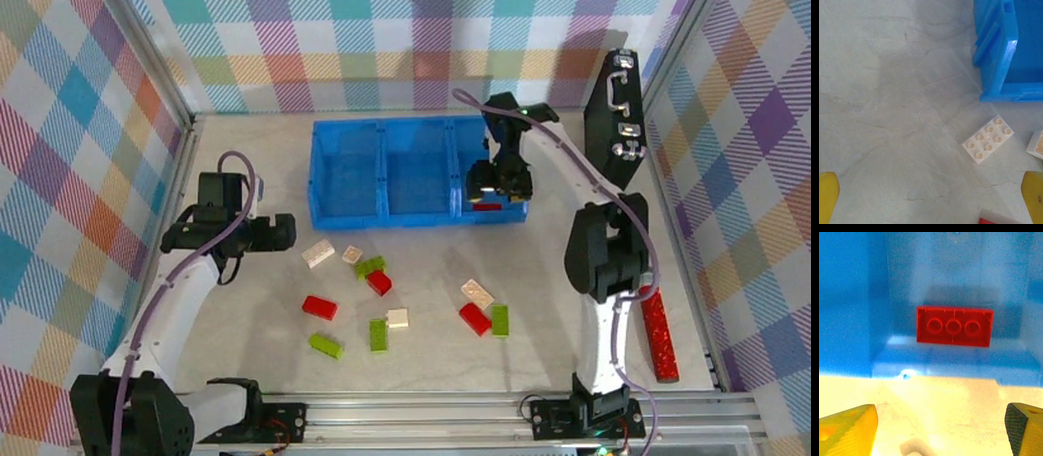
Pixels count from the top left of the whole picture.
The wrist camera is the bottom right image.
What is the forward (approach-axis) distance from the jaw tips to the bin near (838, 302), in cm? 4.1
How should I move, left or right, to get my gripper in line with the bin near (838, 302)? left
